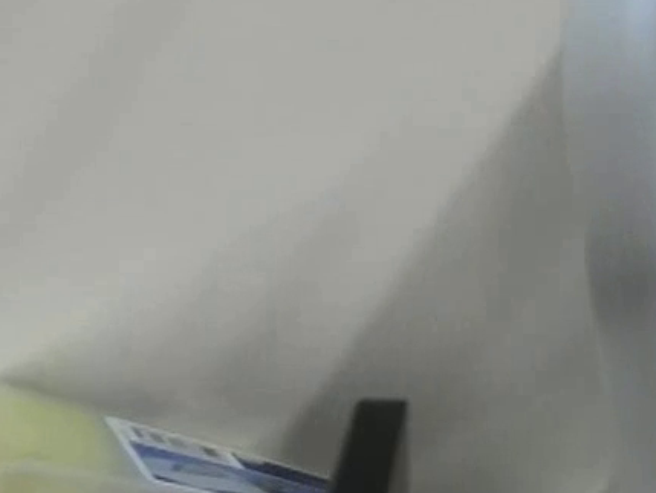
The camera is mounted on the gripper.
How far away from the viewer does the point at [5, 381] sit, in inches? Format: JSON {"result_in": 11.4}
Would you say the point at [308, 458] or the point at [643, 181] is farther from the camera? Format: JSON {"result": "point at [308, 458]"}
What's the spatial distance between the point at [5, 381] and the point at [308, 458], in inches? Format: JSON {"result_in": 3.5}
